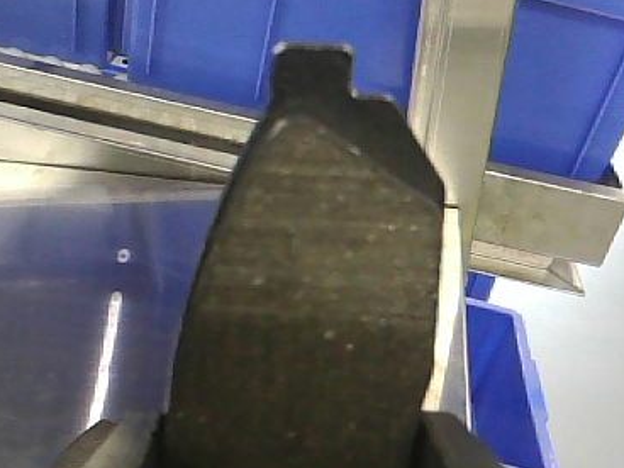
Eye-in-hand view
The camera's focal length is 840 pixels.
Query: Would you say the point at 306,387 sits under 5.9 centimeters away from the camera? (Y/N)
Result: N
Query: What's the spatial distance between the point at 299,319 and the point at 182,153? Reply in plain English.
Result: The estimated distance from the point at 182,153 to the point at 299,319 is 60 centimeters.
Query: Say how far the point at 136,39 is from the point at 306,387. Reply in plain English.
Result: The distance of the point at 136,39 from the point at 306,387 is about 69 centimeters.
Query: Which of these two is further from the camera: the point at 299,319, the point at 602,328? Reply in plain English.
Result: Of the point at 299,319 and the point at 602,328, the camera is farther from the point at 602,328.
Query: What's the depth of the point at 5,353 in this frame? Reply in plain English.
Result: The distance between the lens and the point at 5,353 is 49 centimeters.
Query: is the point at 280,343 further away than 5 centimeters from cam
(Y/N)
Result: Y
